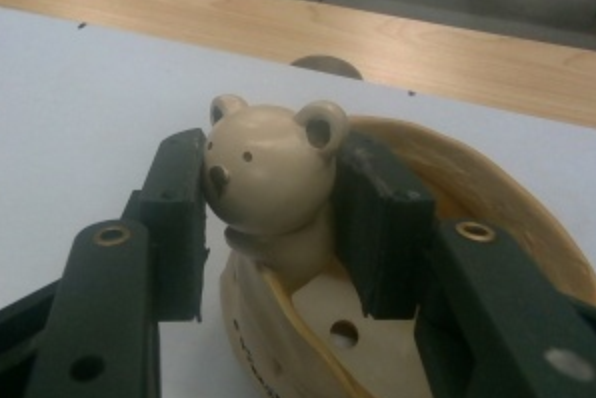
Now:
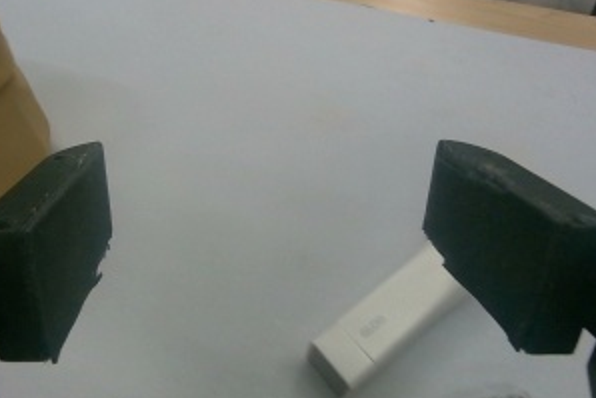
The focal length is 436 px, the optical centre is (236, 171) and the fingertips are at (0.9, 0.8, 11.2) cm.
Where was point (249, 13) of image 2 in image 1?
[159, 94]
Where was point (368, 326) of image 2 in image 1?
out of view
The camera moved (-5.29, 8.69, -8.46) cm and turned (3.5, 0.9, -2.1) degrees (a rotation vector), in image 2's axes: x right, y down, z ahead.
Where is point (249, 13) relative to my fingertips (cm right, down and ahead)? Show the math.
Same point in image 1: (159, 94)
Lens distortion: small
Without the rotation = (159, 94) rotated by (-3.5, -0.9, 2.1) degrees = (155, 118)
Disparity in y = 118 - 13 = 105 px
Pixels from centre = 118 - 171 = -53 px
Depth = (focal length * move down - pixels from centre * move ahead) / disparity = (436 * 8.69 - (-53) * (-8.46)) / 105 = (3788.84 - 448.38) / 105 = 3340.46 / 105 = 31.8 cm
Right of the camera = (x - centre x) * depth / focal length = (249 - 236) * 31.8 / 436 = 0.9 cm
Down from the camera = (y - centre y) * depth / focal length = (13 - 171) * 31.8 / 436 = -11.5 cm
Offset = (right, down, depth) - fingertips = (0.9, -11.5, 31.8) - (0.9, 0.8, 11.2) = (0.0, -12.3, 20.6) cm
Would closing now pinch that exact spot? no
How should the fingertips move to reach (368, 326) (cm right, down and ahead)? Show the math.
Same point in image 1: out of view, so can't triangulate
Estimated depth: about 14.7 cm
Right of the camera = (x - centre x) * depth / focal length = (368 - 236) * 14.7 / 436 = 4.5 cm
Down from the camera = (y - centre y) * depth / focal length = (326 - 171) * 14.7 / 436 = 5.2 cm
Offset = (right, down, depth) - fingertips = (4.5, 5.2, 14.7) - (0.9, 0.8, 11.2) = (3.6, 4.4, 3.5) cm
Would closing now pinch that exact spot? no
